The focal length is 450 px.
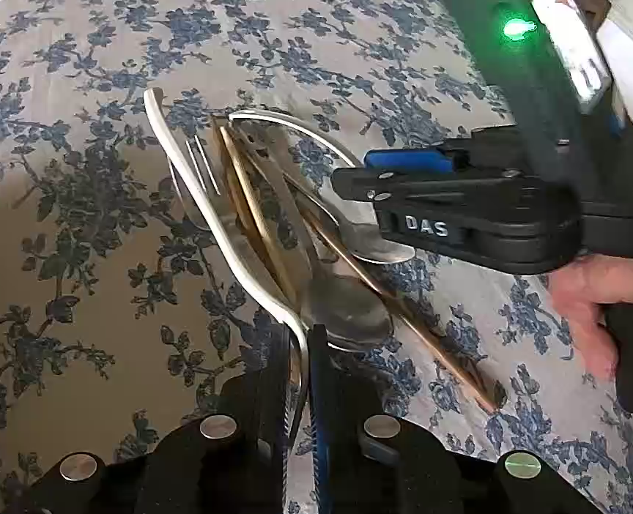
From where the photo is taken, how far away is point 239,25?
1.148 feet

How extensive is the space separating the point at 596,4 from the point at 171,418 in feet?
6.00

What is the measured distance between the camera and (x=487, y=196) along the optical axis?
147mm

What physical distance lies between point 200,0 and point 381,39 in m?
0.18

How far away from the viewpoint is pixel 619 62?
1.35 m

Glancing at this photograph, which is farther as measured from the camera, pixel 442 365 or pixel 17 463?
pixel 442 365

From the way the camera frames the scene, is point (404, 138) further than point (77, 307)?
Yes

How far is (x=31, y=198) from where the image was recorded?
0.22 m

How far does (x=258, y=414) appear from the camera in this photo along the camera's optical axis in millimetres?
82

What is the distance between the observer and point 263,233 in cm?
23.7

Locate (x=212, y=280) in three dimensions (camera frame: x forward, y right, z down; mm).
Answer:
(220, -52, 12)

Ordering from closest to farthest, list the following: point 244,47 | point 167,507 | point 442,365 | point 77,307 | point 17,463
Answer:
point 167,507
point 17,463
point 77,307
point 442,365
point 244,47

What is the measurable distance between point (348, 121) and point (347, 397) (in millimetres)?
252

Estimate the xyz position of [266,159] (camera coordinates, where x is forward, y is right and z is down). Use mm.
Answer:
(271, -31, -60)

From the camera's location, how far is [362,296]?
23.4 cm

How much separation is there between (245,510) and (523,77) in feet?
0.44

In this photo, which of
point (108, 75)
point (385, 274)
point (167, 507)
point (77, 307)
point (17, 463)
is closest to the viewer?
point (167, 507)

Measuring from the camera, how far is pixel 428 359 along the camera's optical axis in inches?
8.82

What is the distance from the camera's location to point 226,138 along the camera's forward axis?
0.27m

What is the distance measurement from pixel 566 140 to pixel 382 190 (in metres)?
0.09

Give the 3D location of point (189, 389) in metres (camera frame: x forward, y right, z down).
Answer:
(0.189, -0.056, 0.059)

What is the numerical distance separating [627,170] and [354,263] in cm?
15.1

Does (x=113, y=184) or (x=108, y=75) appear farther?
(x=108, y=75)
